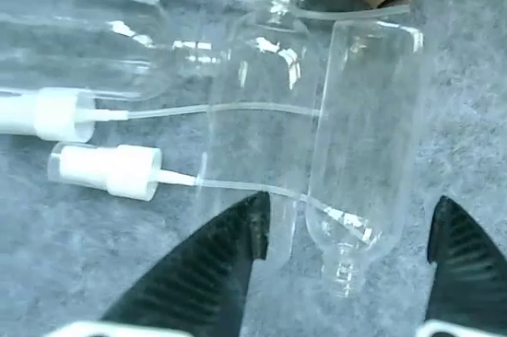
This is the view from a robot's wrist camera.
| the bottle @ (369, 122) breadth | 46 mm. |
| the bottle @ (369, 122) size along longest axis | 131 mm. |
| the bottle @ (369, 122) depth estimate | 193 mm. |
